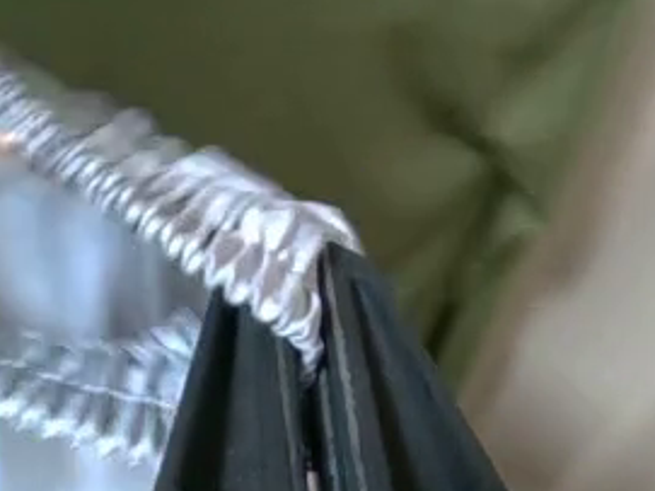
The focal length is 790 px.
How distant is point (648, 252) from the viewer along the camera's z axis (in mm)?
613

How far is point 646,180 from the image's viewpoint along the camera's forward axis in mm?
577

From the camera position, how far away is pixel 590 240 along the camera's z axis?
627mm

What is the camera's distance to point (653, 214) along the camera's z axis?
59.3 centimetres
